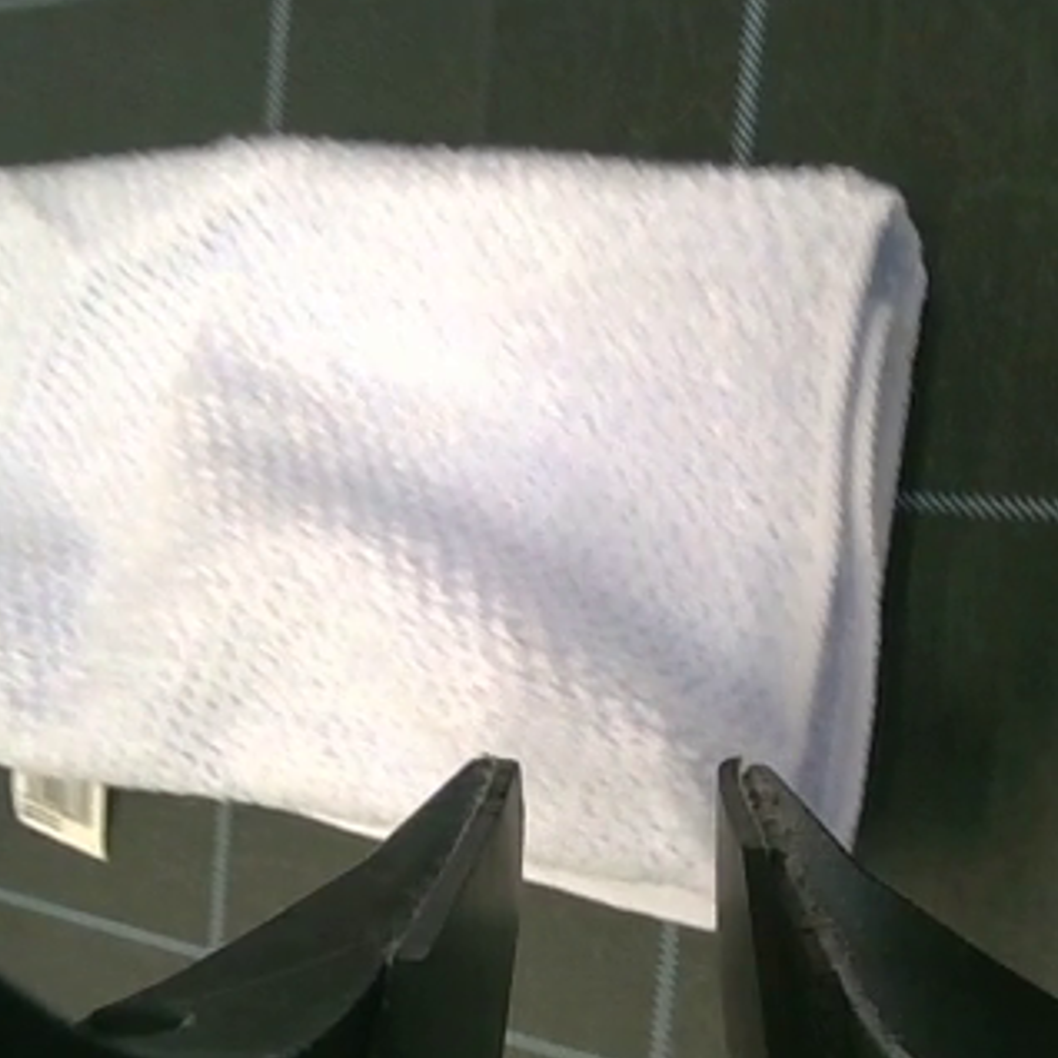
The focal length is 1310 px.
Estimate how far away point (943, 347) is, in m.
0.21
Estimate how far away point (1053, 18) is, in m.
0.20
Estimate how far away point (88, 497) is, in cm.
26.3
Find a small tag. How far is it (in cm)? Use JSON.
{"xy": [68, 810], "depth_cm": 30.6}
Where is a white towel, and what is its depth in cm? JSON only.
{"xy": [294, 477], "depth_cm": 23.5}
